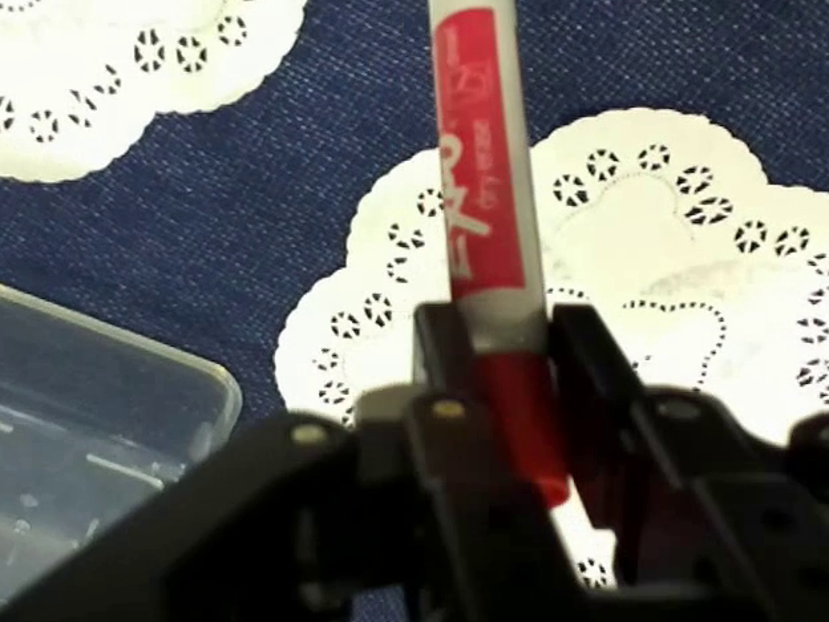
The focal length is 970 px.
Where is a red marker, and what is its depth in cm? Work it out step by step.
Location: (493, 250)
Endpoints: (447, 234), (535, 224)
Apparent span = sqrt((535 - 447)^2 + (234 - 224)^2) = 89 px
Physical span: about 1.6 cm
Distance from the camera = focal length * physical span / apparent span = 970 * 1.6 / 89 = 17.4 cm
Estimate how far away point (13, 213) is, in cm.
38.1
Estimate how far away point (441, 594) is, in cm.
9.3
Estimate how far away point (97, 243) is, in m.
0.39
